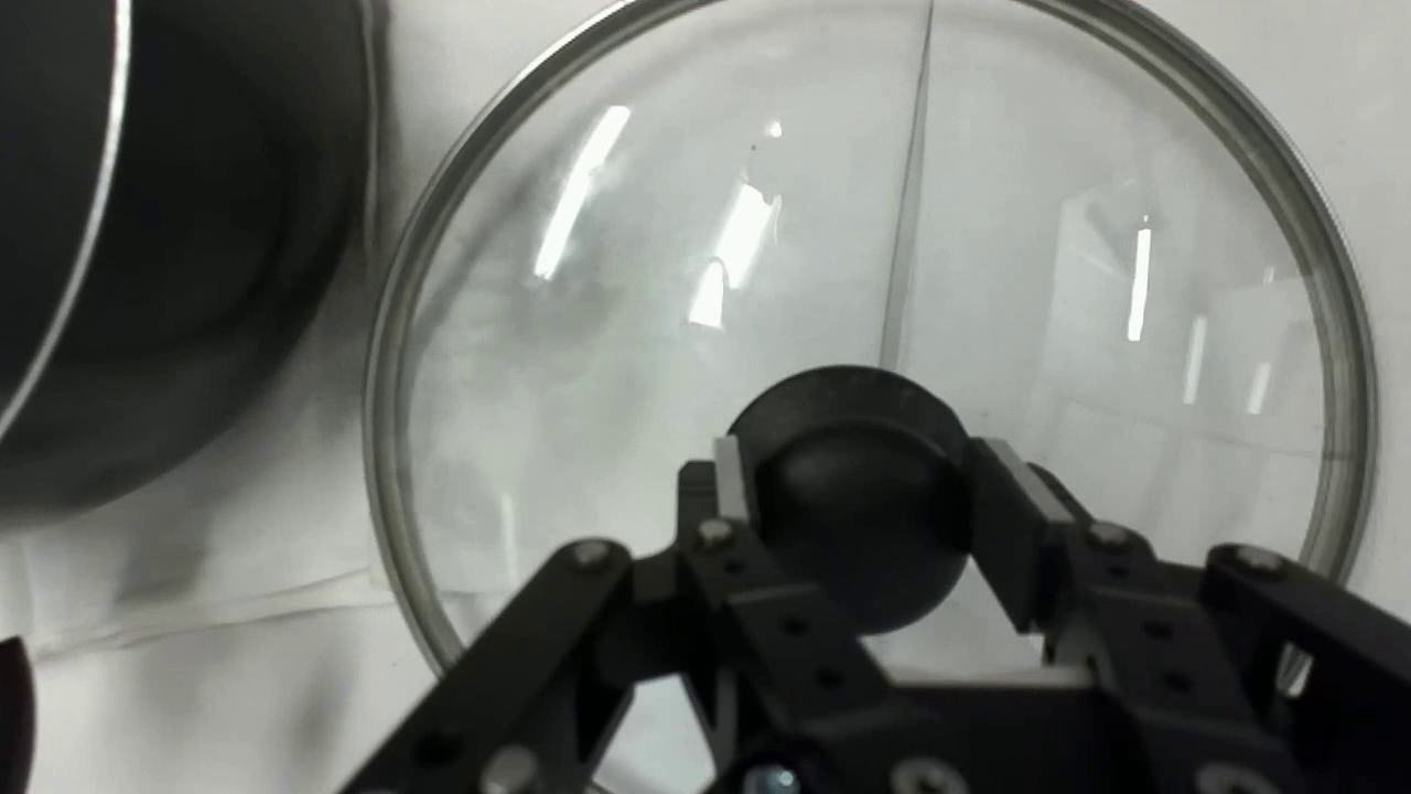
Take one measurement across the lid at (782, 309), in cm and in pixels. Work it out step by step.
Physical size ≈ 23.3 cm
Edges: (372, 350), (1346, 253)
Size in pixels = √((1346 - 372)² + (350 - 253)²) = 979 px
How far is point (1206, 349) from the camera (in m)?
0.214
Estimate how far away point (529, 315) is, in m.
0.229
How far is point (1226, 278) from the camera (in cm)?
21.2
